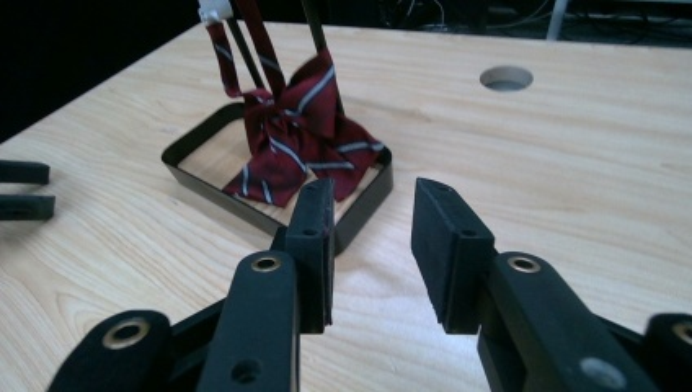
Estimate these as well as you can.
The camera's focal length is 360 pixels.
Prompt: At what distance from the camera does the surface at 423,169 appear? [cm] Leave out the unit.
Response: 29.0

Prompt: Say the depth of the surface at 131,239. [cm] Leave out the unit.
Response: 29.7

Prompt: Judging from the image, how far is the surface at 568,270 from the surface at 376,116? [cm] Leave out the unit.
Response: 21.2

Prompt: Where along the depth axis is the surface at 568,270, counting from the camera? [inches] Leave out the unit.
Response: 8.3

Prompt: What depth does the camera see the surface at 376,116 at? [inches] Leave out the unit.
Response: 13.8

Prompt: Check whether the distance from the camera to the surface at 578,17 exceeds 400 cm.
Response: no

